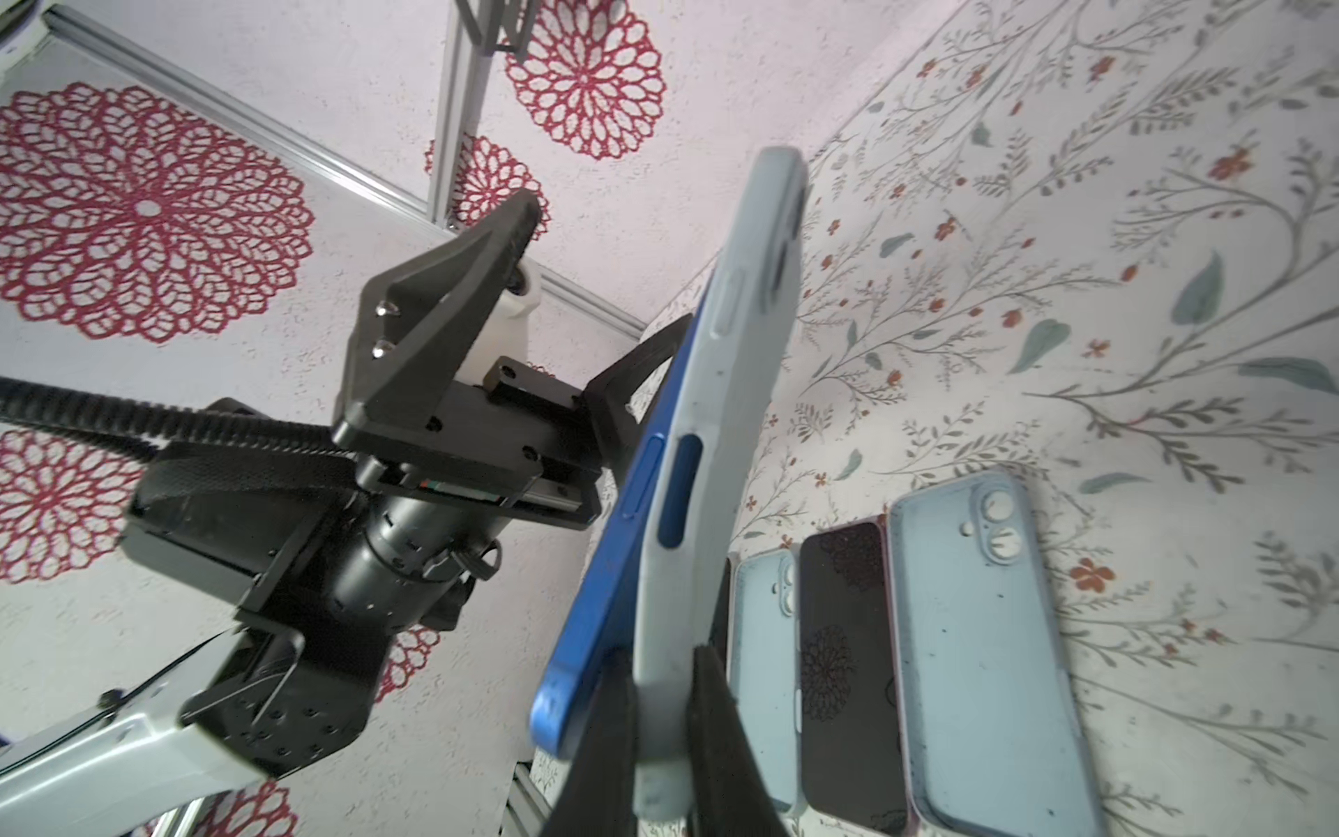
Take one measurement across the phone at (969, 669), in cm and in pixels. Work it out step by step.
Physical span ≈ 7.6 cm
Edge pixels: (900, 684), (1062, 649)
Span in the image = √((1062 − 900)² + (684 − 649)²) = 166 px
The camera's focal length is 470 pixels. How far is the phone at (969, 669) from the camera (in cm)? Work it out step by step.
Distance = focal length × physical span ÷ span in the image = 470 × 7.6 ÷ 166 = 21.5 cm
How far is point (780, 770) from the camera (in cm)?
29.8
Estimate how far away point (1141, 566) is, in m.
0.19
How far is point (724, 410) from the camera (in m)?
0.10
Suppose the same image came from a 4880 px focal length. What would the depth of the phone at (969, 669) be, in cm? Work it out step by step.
Distance = focal length × physical span ÷ span in the image = 4880 × 7.6 ÷ 166 = 223.4 cm
